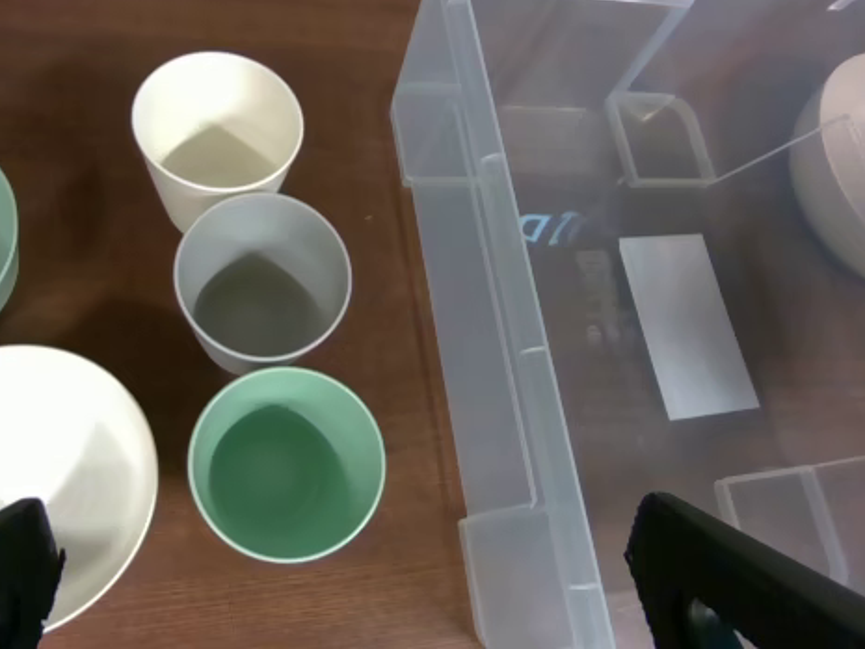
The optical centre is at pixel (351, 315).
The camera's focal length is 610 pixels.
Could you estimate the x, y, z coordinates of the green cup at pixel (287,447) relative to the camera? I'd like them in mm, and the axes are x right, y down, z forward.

(-33, 68, 315)

